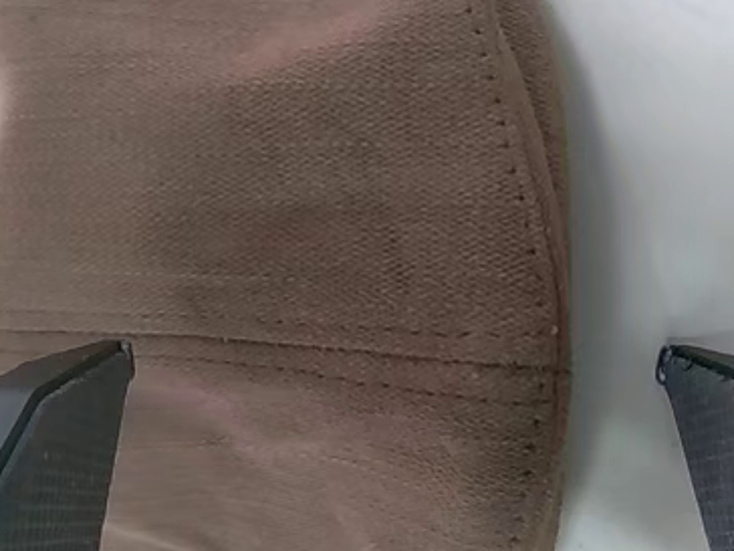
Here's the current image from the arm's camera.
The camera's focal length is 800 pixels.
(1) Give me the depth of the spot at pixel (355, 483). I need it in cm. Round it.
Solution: 11
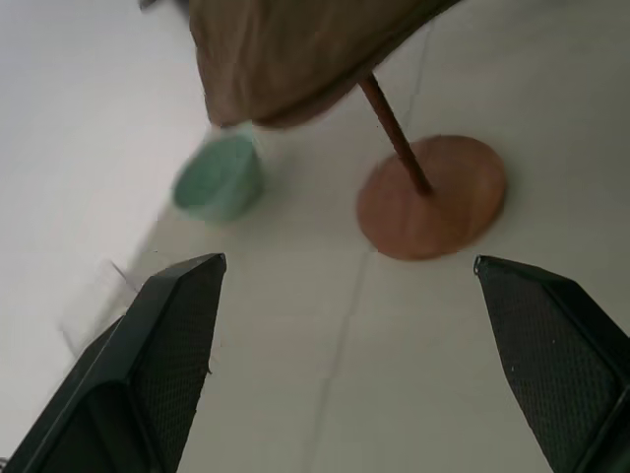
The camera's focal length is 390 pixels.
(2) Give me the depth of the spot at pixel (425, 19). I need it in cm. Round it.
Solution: 14
